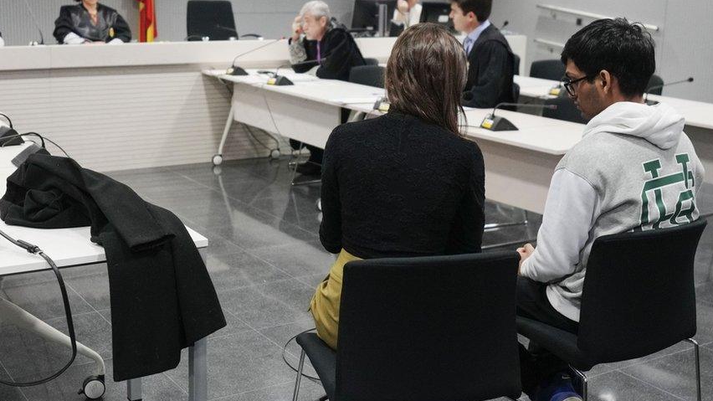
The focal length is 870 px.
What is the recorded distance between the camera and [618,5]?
8963mm

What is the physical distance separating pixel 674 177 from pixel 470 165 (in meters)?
0.55

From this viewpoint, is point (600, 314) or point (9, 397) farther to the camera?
point (9, 397)

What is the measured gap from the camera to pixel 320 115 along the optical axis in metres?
5.51

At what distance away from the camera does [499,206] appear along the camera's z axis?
5.54 meters

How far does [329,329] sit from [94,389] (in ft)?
3.57

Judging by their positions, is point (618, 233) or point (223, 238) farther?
point (223, 238)

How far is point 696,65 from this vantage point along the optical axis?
8370 mm

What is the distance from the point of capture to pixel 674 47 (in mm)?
8534

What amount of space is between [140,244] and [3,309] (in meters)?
0.92

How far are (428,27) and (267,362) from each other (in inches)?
61.7

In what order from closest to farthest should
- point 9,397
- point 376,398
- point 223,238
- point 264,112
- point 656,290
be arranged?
point 376,398, point 656,290, point 9,397, point 223,238, point 264,112

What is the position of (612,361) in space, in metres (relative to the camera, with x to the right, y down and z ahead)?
(0.62, 0.39, 2.10)

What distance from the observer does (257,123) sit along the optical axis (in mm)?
6202

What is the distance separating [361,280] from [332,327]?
1.23 ft

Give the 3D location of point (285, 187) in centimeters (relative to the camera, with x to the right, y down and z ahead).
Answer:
(-47, -8, 578)

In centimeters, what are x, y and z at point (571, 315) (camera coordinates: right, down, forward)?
(54, 28, 216)

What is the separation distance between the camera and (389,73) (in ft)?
6.51

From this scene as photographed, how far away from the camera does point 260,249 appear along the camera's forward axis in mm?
4428

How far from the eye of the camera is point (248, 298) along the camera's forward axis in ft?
12.3

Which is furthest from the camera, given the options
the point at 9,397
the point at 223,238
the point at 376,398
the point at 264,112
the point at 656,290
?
the point at 264,112

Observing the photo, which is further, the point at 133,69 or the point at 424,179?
the point at 133,69

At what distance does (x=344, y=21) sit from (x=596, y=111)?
8.75 meters
